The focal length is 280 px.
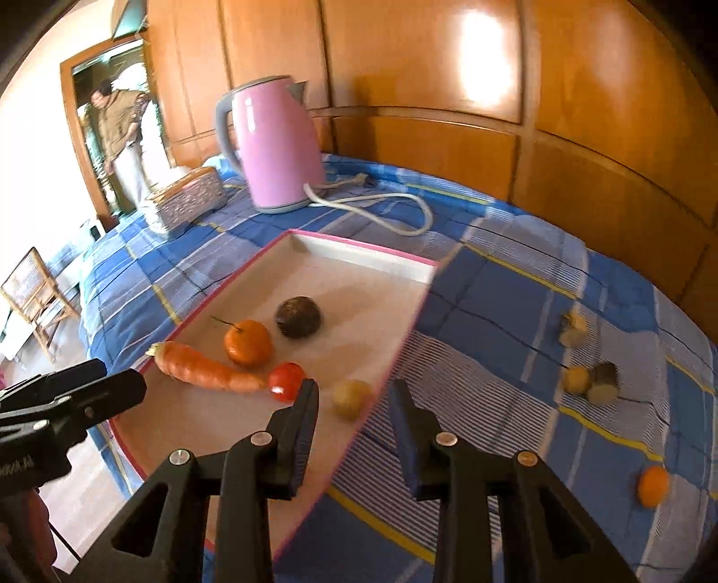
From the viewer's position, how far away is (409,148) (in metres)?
0.437

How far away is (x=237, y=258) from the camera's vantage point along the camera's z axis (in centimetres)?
35.7

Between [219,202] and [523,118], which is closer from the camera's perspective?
[523,118]

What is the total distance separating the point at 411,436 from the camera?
80 mm

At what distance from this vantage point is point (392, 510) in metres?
0.143

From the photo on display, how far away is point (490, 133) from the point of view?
0.331 metres

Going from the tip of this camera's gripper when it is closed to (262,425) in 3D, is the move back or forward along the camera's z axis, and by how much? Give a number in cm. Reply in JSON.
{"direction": "forward", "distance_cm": 5.9}

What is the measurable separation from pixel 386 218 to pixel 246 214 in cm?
26.4

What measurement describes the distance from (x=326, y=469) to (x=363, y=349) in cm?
10.5

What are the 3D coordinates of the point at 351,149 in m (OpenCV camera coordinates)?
(-0.005, -0.345, 0.510)

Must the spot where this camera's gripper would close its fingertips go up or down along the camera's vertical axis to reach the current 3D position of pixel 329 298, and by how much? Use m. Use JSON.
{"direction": "up", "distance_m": 0.051}

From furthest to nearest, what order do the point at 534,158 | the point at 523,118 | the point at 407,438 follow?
the point at 534,158 > the point at 523,118 > the point at 407,438

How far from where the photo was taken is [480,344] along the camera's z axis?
0.763 feet

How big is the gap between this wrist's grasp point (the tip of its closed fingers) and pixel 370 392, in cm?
6.0

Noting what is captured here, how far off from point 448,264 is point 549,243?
17.8 cm

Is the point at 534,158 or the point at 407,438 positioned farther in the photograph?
the point at 534,158

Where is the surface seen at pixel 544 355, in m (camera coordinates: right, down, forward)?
(0.183, 0.042, 0.217)

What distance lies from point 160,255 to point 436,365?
49.5cm

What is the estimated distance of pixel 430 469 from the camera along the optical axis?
0.221 feet

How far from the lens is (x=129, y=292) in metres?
0.342

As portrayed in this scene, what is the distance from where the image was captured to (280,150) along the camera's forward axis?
0.377 m

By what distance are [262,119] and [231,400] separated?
1.311 feet

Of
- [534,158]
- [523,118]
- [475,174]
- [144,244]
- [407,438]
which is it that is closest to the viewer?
[407,438]

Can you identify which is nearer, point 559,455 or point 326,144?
point 559,455

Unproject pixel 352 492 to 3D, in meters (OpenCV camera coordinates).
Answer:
(0.000, 0.118, 0.153)

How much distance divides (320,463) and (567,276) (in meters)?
0.349

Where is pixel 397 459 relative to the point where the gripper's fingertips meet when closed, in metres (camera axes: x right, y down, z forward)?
(0.029, 0.064, 0.039)
